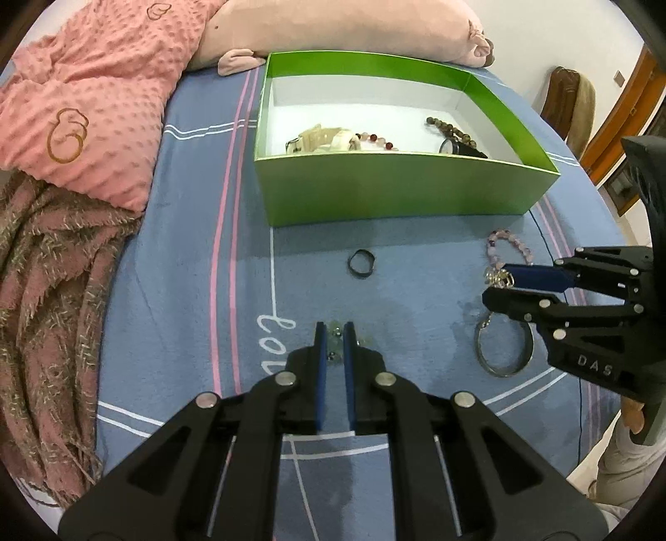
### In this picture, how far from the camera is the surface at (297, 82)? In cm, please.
25.2 cm, roughly.

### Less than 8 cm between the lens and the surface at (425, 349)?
no

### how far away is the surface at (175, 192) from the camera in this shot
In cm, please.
Roughly 20.6 cm from the viewpoint.

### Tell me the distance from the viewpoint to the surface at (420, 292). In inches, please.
7.1 in, roughly.

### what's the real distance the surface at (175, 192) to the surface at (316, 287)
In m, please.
approx 0.167 m

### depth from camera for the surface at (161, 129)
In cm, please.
I'd say 23.5 cm.

